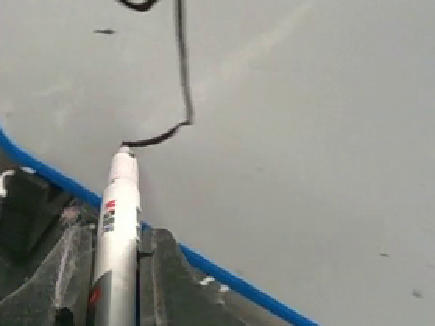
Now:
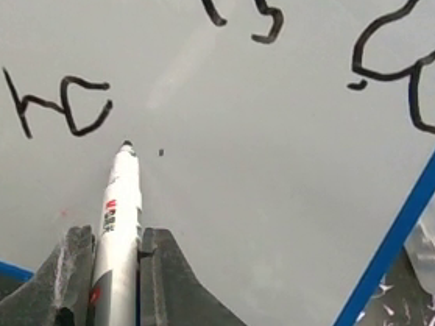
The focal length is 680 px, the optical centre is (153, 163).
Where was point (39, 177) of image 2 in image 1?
[262, 157]
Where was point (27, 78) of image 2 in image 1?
[283, 35]
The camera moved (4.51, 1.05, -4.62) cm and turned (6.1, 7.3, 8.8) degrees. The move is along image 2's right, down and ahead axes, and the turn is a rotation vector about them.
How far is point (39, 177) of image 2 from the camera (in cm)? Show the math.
Same point in image 1: (262, 157)
Lens distortion: small
Corrected for the turn = (262, 157) rotated by (-6.1, -7.3, -8.8) degrees = (178, 219)
Parallax in x = 178 - 39 = 139 px
Pixels from centre = 178 - 153 = 25 px
Depth = (focal length * move right - pixels from centre * move ahead) / parallax = (680 * 4.51 - 25 * (-4.62)) / 139 = (3066.8 - (-115.5)) / 139 = 3182.3 / 139 = 22.9 cm
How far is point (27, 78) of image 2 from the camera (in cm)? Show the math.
Same point in image 1: (283, 35)
Lens distortion: small
Corrected for the turn = (283, 35) rotated by (-6.1, -7.3, -8.8) degrees = (179, 99)
Parallax in x = 179 - 27 = 152 px
Pixels from centre = 179 - 153 = 26 px
Depth = (focal length * move right - pixels from centre * move ahead) / parallax = (680 * 4.51 - 26 * (-4.62)) / 152 = (3066.8 - (-120.12)) / 152 = 3186.92 / 152 = 21.0 cm
